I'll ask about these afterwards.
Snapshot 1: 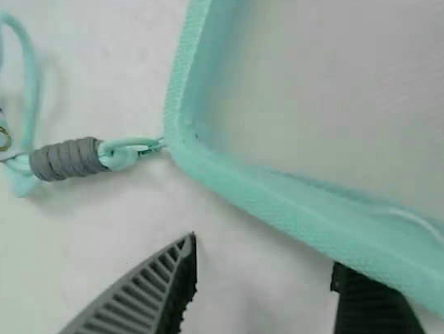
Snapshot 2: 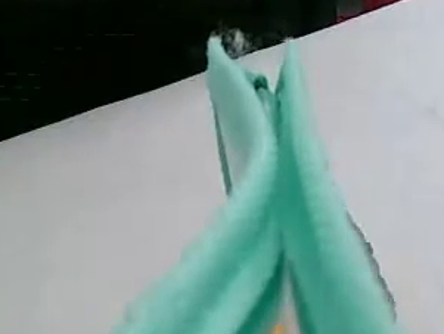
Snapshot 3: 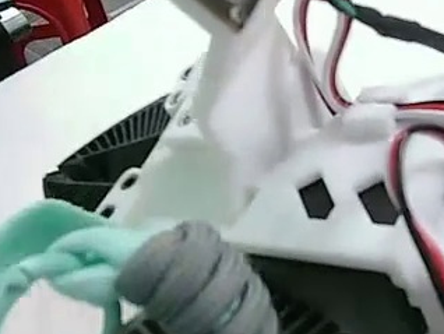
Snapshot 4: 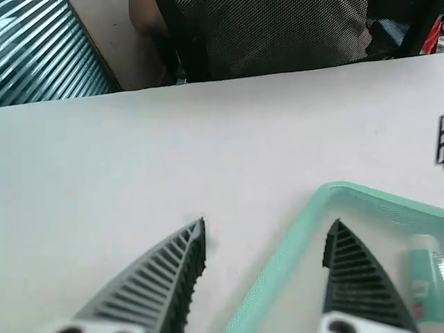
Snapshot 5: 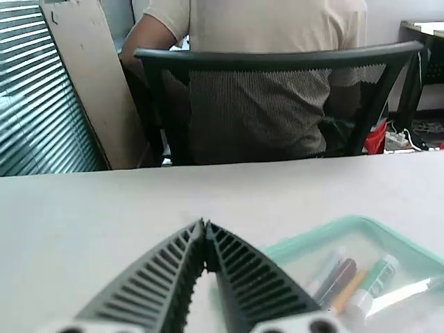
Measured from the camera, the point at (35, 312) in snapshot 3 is 33.8cm away.
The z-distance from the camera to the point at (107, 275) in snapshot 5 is 32.6cm.
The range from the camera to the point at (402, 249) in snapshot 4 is 21.0cm.
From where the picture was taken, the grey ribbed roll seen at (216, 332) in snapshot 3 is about 10.8cm away.
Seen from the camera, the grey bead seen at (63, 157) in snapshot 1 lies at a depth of 14.9cm.
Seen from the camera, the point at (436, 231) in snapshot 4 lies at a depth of 21.1cm.
